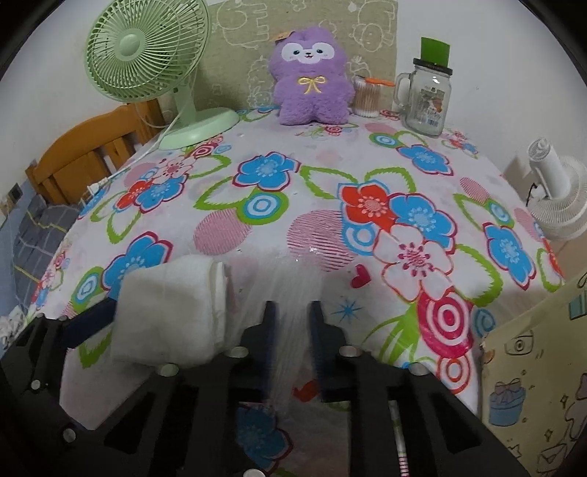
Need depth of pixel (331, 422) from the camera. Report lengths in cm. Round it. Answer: roughly 10 centimetres
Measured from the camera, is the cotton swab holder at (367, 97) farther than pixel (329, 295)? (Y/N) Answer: Y
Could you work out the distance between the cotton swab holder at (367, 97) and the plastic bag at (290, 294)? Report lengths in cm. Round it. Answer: roughly 39 centimetres
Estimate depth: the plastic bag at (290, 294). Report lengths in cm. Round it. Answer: roughly 15 centimetres
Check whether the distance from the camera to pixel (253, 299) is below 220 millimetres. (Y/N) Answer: Y
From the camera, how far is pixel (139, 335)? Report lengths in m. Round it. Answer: roughly 0.11 metres
